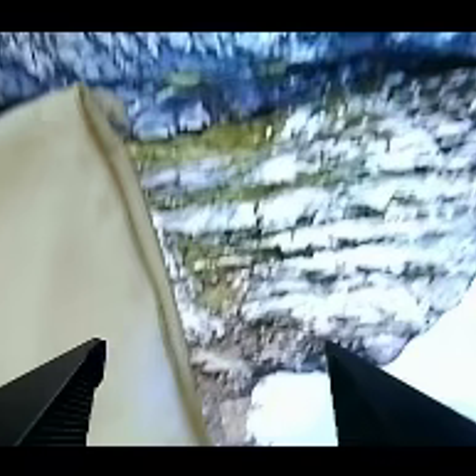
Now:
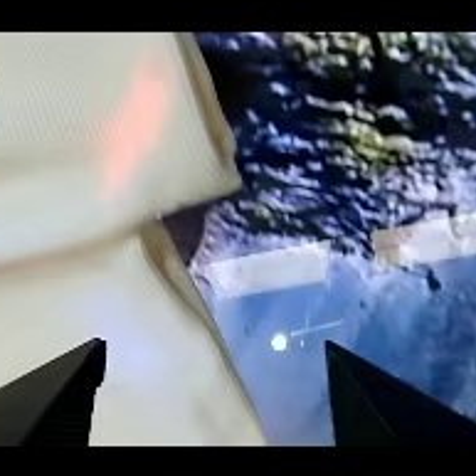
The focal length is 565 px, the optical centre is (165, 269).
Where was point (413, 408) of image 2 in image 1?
on the gripper
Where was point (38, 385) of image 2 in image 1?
on the gripper
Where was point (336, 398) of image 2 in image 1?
on the gripper
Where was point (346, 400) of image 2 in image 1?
on the gripper
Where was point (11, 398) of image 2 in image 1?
on the gripper
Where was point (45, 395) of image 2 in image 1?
on the gripper
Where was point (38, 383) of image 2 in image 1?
on the gripper
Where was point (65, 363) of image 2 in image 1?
on the gripper
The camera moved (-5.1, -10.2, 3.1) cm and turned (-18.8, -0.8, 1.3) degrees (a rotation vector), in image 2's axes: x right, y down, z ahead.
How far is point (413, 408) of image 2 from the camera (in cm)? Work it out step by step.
Same point in image 1: it moves with the camera, so can't triangulate
Depth by eye ~ 11.9 cm
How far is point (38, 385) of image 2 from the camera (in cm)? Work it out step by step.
Same point in image 1: it moves with the camera, so can't triangulate
Depth by eye ~ 12.9 cm
